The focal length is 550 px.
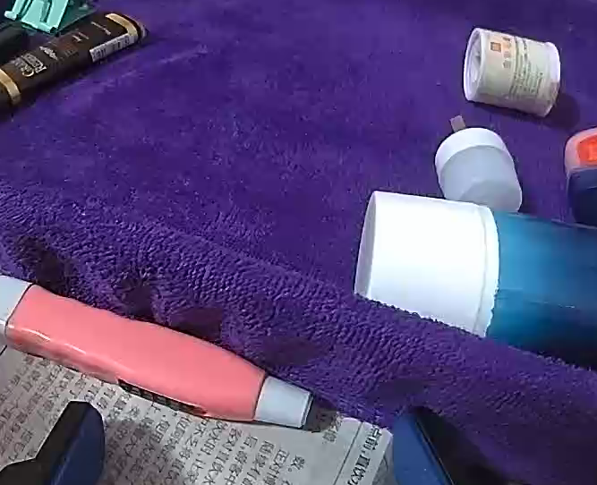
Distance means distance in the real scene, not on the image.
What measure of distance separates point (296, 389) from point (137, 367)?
3.6 centimetres

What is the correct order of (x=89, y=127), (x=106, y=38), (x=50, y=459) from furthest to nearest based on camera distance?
(x=106, y=38)
(x=89, y=127)
(x=50, y=459)

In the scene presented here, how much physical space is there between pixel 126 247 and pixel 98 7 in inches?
7.29

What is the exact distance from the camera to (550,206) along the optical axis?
16.9 cm

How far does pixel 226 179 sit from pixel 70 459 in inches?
3.90

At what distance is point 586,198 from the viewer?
155 millimetres

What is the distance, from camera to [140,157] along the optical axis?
171 mm

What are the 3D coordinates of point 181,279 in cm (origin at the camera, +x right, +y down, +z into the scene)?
(-2.3, 0.7, 10.8)

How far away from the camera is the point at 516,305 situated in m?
0.107

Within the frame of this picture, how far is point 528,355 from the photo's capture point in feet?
0.318

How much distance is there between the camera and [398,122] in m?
0.191

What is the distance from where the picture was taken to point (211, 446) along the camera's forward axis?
11.9 cm

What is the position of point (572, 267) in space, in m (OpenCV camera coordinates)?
(0.059, 0.005, 0.109)

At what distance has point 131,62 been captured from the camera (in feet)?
0.680

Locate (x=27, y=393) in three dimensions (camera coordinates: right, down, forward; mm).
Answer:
(-68, 38, 123)

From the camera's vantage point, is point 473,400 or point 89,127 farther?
point 89,127

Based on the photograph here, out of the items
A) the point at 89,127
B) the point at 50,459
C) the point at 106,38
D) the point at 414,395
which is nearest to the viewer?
the point at 50,459

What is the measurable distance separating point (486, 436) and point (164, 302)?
0.244ft

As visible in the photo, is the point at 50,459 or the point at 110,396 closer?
the point at 50,459

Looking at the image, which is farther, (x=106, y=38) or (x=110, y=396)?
(x=106, y=38)

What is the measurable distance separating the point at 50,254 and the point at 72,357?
0.025 meters

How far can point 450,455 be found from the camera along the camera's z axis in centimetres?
9.0

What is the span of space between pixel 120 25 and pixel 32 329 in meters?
0.142
